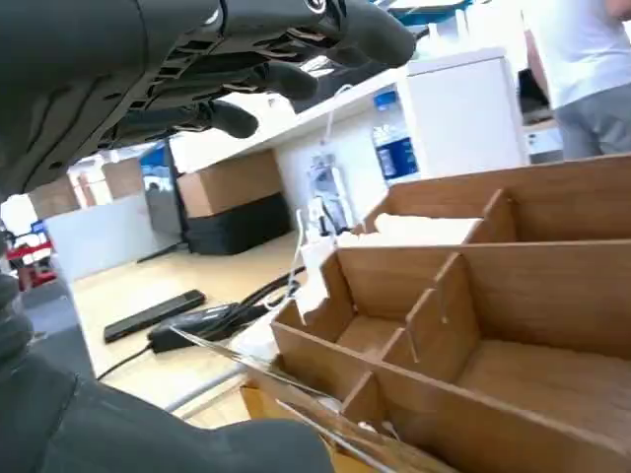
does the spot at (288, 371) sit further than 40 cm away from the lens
no
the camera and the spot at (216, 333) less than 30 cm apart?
no
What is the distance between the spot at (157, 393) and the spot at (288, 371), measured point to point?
Somewhere around 19.7 cm.
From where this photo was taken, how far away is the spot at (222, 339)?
It's 46.0 cm away.
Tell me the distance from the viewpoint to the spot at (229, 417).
Around 32.6 cm.
